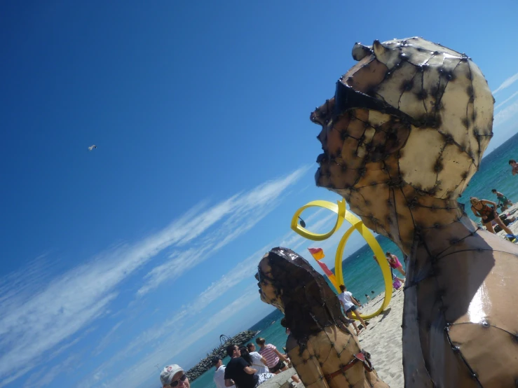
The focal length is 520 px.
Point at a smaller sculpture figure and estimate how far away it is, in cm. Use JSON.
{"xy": [315, 324], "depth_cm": 240.0}
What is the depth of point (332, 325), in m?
2.42
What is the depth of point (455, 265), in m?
1.26
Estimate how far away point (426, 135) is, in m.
1.29
